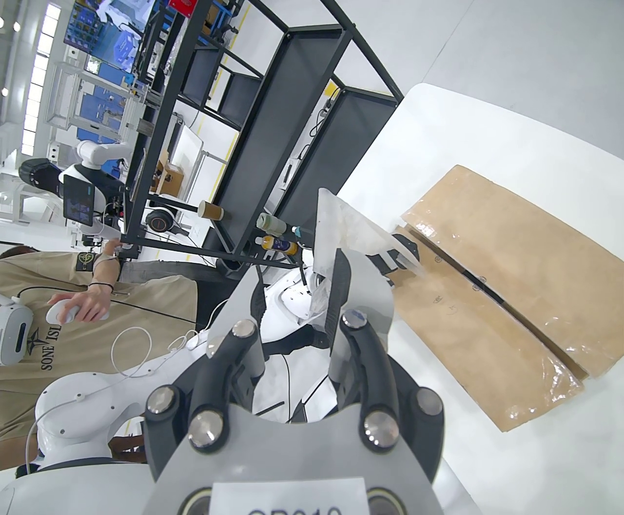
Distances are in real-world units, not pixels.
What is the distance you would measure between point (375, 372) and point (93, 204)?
5.646ft

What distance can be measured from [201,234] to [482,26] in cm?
190.9

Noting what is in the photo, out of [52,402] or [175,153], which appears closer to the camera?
[52,402]

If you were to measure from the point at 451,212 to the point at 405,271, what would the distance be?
0.384 ft

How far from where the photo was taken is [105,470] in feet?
0.883

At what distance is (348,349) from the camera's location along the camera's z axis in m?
0.078

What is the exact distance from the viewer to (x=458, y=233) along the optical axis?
33.3cm

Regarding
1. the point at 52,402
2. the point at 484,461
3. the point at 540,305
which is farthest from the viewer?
the point at 484,461

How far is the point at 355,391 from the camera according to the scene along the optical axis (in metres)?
0.067

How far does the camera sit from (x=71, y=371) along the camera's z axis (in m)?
0.591

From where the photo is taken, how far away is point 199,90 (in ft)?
4.966

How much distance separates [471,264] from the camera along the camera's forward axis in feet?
1.029

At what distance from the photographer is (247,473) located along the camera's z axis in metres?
0.049

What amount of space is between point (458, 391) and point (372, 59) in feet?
3.018

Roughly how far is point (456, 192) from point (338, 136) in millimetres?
842

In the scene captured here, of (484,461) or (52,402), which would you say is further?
(484,461)

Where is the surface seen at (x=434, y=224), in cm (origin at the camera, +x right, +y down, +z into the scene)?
(20.2, -5.0, 35.7)

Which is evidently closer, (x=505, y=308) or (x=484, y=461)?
(x=505, y=308)

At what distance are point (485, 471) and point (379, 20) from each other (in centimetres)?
227.6

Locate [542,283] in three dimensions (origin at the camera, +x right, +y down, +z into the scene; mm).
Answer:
(289, 32, 263)

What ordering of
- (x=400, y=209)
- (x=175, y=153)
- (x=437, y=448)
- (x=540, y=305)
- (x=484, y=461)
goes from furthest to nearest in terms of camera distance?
(x=175, y=153), (x=400, y=209), (x=484, y=461), (x=540, y=305), (x=437, y=448)

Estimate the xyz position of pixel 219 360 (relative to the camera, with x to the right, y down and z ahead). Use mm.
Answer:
(-26, 32, 73)

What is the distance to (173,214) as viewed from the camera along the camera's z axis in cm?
148.5
